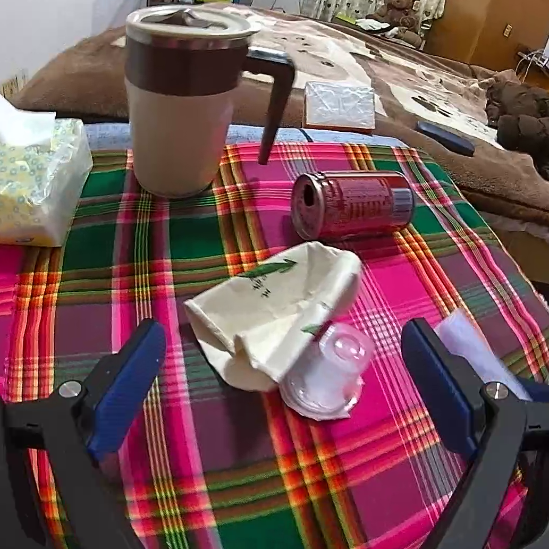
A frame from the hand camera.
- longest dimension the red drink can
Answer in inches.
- 3.7 inches
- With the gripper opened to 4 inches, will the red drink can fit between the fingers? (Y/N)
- Y
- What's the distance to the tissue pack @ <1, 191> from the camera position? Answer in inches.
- 5.7 inches
